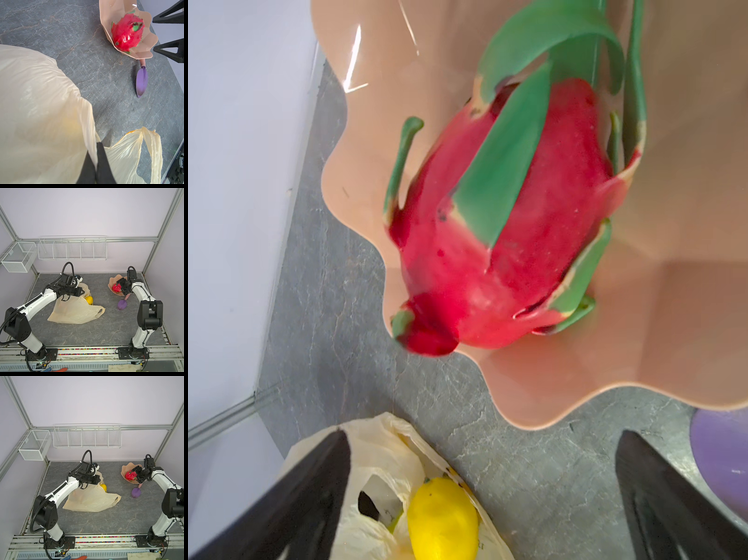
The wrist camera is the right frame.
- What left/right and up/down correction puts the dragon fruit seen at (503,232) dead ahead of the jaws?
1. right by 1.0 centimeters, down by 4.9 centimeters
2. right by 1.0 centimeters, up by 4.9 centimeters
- 2
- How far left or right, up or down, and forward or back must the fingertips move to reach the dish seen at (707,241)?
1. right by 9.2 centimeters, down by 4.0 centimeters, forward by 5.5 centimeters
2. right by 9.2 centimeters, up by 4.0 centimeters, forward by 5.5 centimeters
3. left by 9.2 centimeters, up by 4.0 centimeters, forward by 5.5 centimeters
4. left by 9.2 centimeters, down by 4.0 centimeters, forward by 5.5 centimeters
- 2
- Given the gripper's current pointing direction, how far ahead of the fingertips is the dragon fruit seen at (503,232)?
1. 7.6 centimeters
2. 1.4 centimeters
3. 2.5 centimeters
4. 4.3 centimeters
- 4
